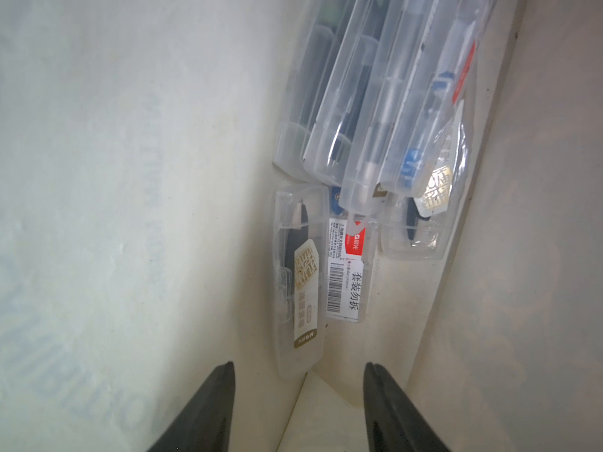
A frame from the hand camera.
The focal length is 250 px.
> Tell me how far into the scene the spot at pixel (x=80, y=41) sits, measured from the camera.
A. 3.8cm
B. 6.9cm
B
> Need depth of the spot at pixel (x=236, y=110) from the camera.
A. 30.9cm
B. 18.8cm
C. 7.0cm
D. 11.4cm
D
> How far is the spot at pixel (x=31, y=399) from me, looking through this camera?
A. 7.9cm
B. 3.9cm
A
